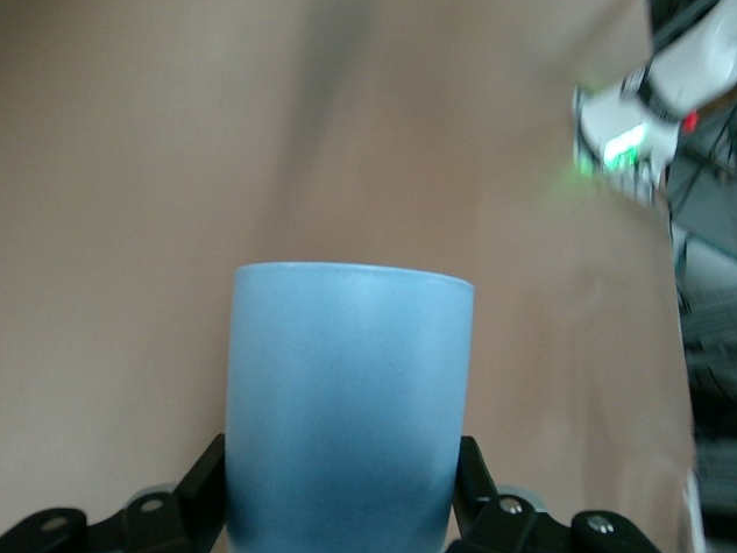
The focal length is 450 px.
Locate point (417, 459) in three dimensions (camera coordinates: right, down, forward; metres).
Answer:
(0.012, 0.046, 0.114)

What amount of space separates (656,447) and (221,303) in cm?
67.6

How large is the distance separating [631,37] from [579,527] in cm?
134.4

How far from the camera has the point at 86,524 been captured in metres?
0.112

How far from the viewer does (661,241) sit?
0.877m

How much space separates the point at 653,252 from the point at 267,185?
737 millimetres

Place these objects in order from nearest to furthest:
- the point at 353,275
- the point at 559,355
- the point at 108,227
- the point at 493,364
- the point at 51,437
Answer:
1. the point at 353,275
2. the point at 51,437
3. the point at 108,227
4. the point at 493,364
5. the point at 559,355

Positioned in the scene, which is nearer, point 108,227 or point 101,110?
point 108,227

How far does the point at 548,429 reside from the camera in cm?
61.2

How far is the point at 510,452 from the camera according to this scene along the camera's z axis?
0.573 meters

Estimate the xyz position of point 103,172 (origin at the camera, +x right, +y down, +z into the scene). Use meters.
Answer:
(-0.282, -0.110, 0.481)

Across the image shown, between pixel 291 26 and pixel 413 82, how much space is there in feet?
0.670

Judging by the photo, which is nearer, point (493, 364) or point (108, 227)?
point (108, 227)

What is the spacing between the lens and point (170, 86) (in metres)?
0.546

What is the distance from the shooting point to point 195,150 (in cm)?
53.2

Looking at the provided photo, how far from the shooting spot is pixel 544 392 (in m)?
0.628

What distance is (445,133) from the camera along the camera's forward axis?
2.355 feet
